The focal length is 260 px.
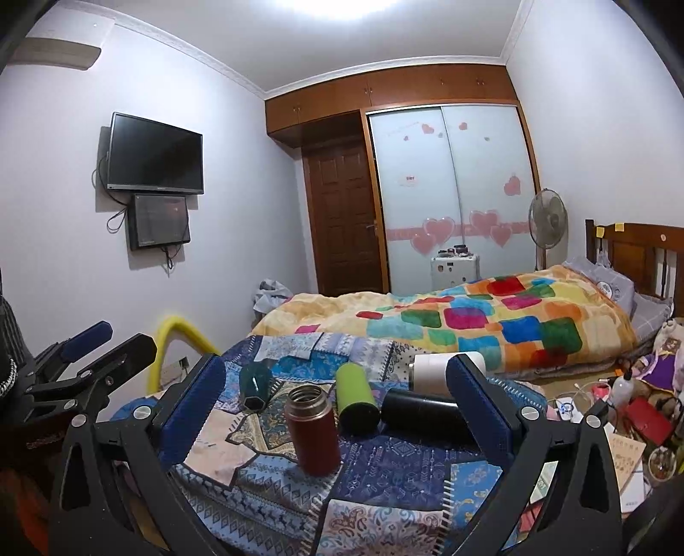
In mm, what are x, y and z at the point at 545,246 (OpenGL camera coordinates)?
(1504, 262, -1430)

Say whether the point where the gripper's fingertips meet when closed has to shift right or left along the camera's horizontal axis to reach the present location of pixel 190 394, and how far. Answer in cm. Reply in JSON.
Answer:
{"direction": "left", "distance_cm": 5.6}

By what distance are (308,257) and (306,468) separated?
9.786ft

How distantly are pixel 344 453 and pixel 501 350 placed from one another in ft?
1.961

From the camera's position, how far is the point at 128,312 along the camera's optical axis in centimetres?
104.1

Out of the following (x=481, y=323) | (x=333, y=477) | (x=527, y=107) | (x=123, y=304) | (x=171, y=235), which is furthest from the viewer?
(x=527, y=107)

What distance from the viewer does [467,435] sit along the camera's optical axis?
0.293 metres

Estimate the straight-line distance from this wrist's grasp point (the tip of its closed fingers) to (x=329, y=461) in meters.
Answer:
0.251

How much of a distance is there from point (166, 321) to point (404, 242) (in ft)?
6.377

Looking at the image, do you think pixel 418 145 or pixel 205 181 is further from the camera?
pixel 418 145

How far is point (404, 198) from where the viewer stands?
2.187 m

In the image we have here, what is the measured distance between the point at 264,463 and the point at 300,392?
0.146 m

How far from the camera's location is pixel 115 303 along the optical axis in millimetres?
968

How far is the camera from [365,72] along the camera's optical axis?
1963 mm

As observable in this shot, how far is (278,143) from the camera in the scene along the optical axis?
262.3cm

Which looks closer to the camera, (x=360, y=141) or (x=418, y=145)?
(x=418, y=145)

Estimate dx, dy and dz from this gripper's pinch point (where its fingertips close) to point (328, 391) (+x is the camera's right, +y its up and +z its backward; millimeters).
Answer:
(-13, -190, -394)

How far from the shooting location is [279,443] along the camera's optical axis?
365 millimetres

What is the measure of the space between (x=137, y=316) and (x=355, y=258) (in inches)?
93.67

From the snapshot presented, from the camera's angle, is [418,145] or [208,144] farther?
[418,145]

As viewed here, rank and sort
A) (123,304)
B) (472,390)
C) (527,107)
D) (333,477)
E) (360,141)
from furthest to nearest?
(360,141)
(527,107)
(123,304)
(333,477)
(472,390)

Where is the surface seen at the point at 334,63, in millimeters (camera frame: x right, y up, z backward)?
(-2, 2095, -1873)

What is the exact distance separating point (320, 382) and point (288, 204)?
100.90 inches

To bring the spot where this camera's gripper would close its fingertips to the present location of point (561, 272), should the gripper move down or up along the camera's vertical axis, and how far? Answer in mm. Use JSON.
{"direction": "up", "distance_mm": 94}

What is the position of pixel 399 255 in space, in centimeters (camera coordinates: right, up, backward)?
(57.7, 25.1, -230.6)

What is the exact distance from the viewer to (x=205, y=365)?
3.94 inches

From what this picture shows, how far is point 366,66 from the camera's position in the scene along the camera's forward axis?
1926 millimetres
